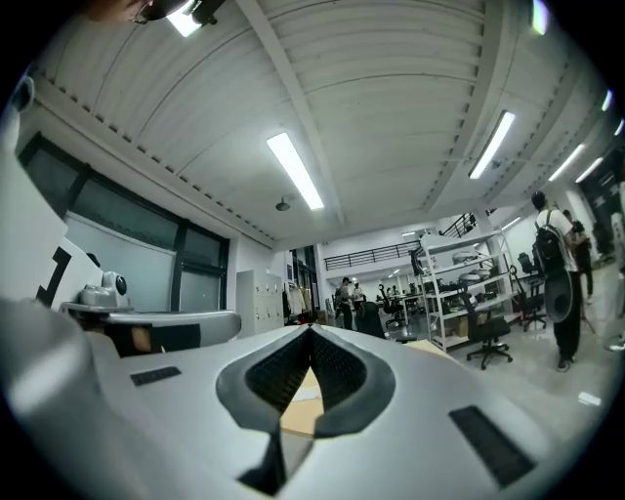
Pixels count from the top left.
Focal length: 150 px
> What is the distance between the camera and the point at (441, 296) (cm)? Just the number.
179
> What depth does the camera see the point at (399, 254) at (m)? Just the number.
4.79
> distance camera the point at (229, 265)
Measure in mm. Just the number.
2447
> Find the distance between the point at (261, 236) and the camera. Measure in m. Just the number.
3.14
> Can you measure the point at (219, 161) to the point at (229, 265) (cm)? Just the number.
170
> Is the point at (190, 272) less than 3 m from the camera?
Yes.
